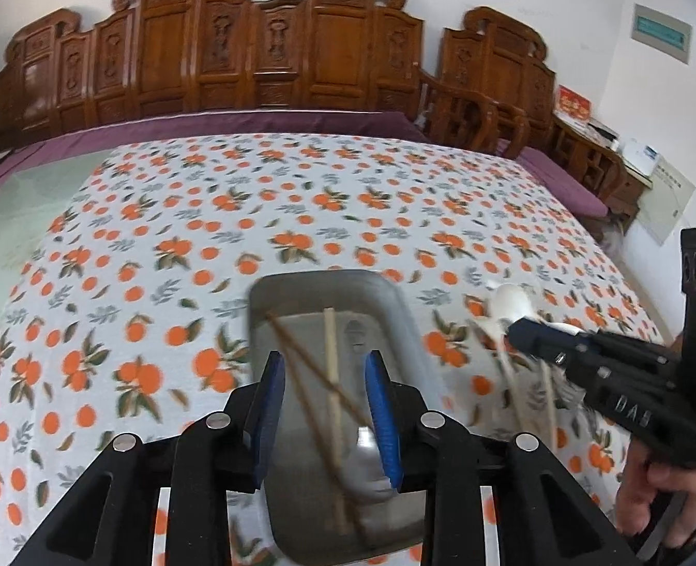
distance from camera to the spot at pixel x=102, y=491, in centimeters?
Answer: 4.3 cm
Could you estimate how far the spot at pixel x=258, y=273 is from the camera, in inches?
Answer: 12.6 in
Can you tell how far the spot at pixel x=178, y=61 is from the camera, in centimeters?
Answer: 89.0 cm
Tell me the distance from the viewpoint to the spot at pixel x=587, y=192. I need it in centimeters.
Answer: 102.4 cm
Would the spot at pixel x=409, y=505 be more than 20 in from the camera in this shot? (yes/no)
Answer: no
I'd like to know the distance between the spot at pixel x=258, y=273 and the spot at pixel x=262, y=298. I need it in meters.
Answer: 0.075 m
